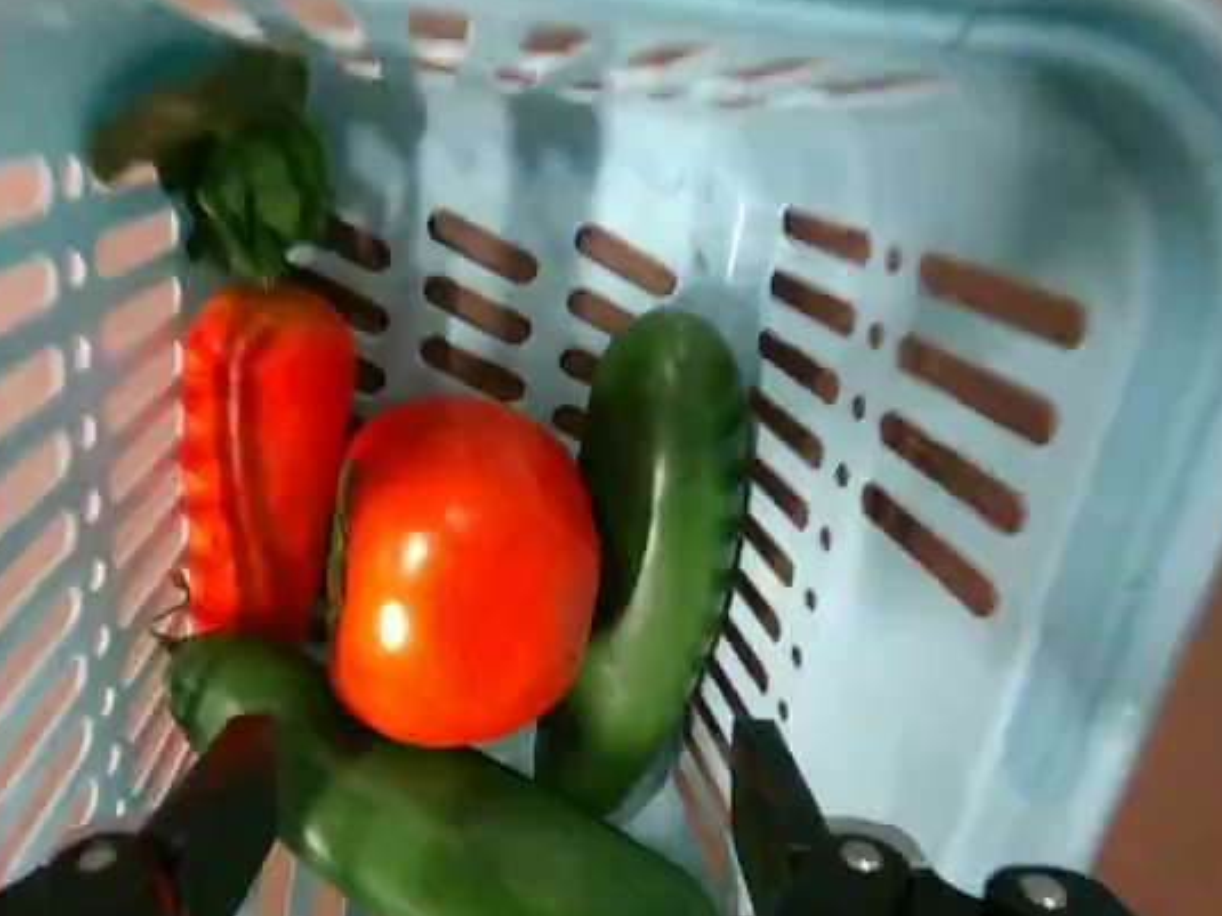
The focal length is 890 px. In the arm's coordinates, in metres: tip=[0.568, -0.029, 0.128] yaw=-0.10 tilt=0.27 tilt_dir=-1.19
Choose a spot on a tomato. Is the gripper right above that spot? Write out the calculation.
Tomato: at (471, 549)
Where the gripper would land: (492, 589)
Offset right in the picture ≈ -0.004 m
Offset up in the picture ≈ 0.010 m
Picture right, in the arm's axes = (cos(yaw), sin(yaw)) = (cos(-0.10), sin(-0.10)) = (0.995, -0.100)
Picture up, in the arm's axes = (-sin(yaw), cos(yaw)) = (0.100, 0.995)
Move = offset right * picture right + offset up * picture up = -0.004 * (0.995, -0.100) + 0.010 * (0.100, 0.995) = (-0.003, 0.010) m
New position = tip + move = (0.568, -0.029) + (-0.003, 0.010) = (0.565, -0.019) m
Distance to move = sqrt((-0.003)^2 + 0.010^2) = 0.010 m
Lined up (within 0.02 m)? 0.010 < 0.02, so yes
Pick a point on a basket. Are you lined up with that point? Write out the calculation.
Basket: at (953, 161)
Where the gripper would land: (492, 589)
Offset right in the picture ≈ 0.086 m
Offset up in the picture ≈ 0.094 m
Picture right, in the arm's axes = (cos(yaw), sin(yaw)) = (cos(-0.10), sin(-0.10)) = (0.995, -0.100)
Picture up, in the arm's axes = (-sin(yaw), cos(yaw)) = (0.100, 0.995)
Move = offset right * picture right + offset up * picture up = 0.086 * (0.995, -0.100) + 0.094 * (0.100, 0.995) = (0.095, 0.085) m
New position = tip + move = (0.568, -0.029) + (0.095, 0.085) = (0.663, 0.056) m
Distance to move = sqrt(0.095^2 + 0.085^2) = 0.127 m
Lined up (within 0.02 m)? 0.127 >= 0.02, so no
